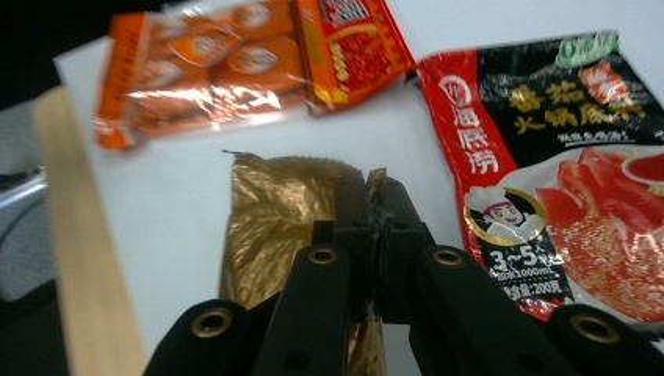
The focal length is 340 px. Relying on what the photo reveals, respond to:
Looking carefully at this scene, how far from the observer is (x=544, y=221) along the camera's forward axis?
0.553 feet

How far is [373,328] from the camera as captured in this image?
0.092 metres

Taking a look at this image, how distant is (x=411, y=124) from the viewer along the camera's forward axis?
0.256 metres

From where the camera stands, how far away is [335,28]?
309mm

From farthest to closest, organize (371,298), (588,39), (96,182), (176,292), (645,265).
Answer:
1. (96,182)
2. (588,39)
3. (176,292)
4. (645,265)
5. (371,298)

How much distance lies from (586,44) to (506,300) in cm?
26.4

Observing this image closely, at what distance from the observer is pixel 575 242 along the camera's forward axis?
0.526 feet

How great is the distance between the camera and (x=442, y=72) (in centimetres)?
24.3

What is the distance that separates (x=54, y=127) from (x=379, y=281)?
38.0cm

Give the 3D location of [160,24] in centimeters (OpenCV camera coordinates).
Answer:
(-16.1, -15.6, 31.9)

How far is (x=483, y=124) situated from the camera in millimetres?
223

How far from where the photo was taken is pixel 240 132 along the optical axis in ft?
0.892

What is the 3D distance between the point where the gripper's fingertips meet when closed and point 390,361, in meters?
0.109

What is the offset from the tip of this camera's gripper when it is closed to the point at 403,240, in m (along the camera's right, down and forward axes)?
(0.008, 0.004, -0.033)

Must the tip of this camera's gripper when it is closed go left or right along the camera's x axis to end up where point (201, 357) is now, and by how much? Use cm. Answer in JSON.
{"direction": "left", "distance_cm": 2.9}

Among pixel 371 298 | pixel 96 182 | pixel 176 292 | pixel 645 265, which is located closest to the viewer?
pixel 371 298

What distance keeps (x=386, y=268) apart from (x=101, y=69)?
37.1 cm

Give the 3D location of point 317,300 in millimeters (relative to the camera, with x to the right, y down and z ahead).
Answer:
(-2, 20, 61)

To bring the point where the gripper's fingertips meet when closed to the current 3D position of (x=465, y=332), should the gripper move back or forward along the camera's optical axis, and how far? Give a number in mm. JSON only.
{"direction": "back", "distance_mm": 59}

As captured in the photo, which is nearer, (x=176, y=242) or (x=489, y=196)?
(x=489, y=196)

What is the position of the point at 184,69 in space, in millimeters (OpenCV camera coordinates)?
(-122, -99, 282)

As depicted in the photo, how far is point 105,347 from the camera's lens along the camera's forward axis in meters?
0.219

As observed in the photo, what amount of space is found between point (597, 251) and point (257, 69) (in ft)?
0.823

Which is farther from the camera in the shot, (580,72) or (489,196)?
(580,72)

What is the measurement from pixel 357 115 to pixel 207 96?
12.2cm

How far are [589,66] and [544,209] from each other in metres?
0.138

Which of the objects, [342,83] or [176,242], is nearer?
[176,242]
